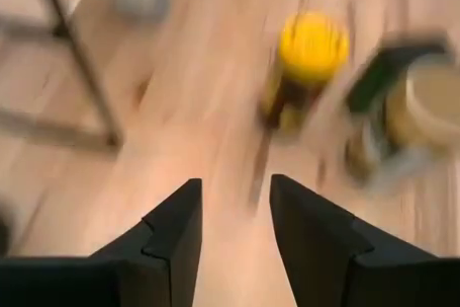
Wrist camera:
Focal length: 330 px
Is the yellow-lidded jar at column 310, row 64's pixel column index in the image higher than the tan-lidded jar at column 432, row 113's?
No.

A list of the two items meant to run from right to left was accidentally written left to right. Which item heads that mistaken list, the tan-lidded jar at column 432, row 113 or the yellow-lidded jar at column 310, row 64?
The yellow-lidded jar.

